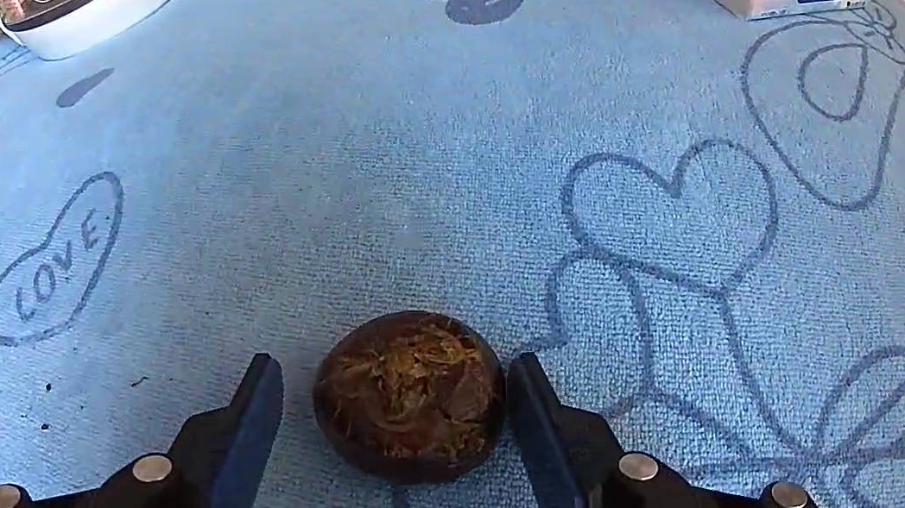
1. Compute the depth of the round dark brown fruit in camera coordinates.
Around 11 centimetres.
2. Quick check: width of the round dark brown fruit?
Around 4 centimetres.
